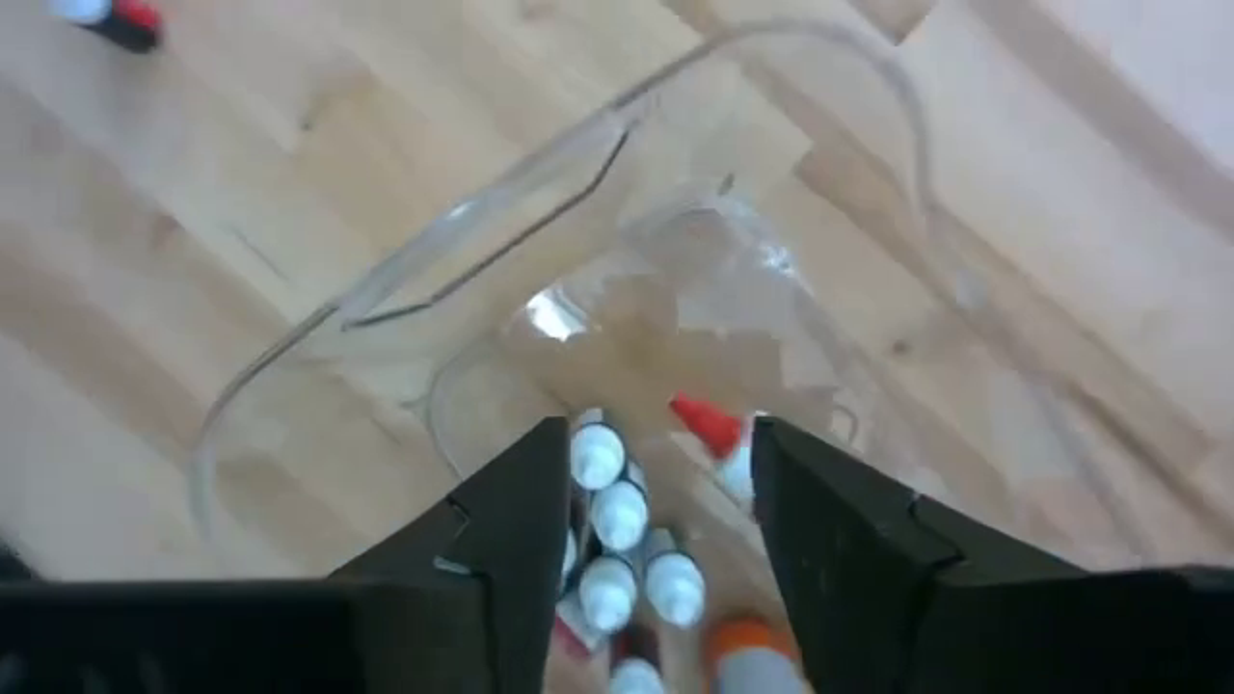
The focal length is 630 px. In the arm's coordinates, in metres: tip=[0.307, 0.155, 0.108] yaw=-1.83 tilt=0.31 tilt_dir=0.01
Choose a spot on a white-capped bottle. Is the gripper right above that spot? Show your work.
White-capped bottle: at (675, 585)
Where the gripper would land: (670, 372)
Error right in the picture ≈ 0.003 m
Error up in the picture ≈ -0.060 m
Picture right, in the arm's axes = (cos(yaw), sin(yaw)) = (cos(-1.83), sin(-1.83)) = (-0.256, -0.967)
Picture up, in the arm's axes = (-sin(yaw), cos(yaw)) = (0.967, -0.256)
Move = error right × picture right + error up × picture up = 0.003 × (-0.256, -0.967) + (-0.060) × (0.967, -0.256) = (-0.059, 0.012) m
Goal = tip + move = (0.307, 0.155) + (-0.059, 0.012) = (0.248, 0.167) m
Length of the move = √((-0.059)² + 0.012²) = 0.060 m
Lined up (within 0.02 m)? 0.060 ≥ 0.02, so no
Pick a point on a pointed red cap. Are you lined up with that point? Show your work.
Pointed red cap: at (714, 425)
Where the gripper would land: (670, 372)
Error right in the picture ≈ 0.014 m
Error up in the picture ≈ -0.015 m
Picture right, in the arm's axes = (cos(yaw), sin(yaw)) = (cos(-1.83), sin(-1.83)) = (-0.256, -0.967)
Picture up, in the arm's axes = (-sin(yaw), cos(yaw)) = (0.967, -0.256)
Move = error right × picture right + error up × picture up = 0.014 × (-0.256, -0.967) + (-0.015) × (0.967, -0.256) = (-0.018, -0.010) m
Goal = tip + move = (0.307, 0.155) + (-0.018, -0.010) = (0.289, 0.145) m
Length of the move = √((-0.018)² + (-0.010)²) = 0.021 m
Lined up (within 0.02 m)? 0.021 ≥ 0.02, so no
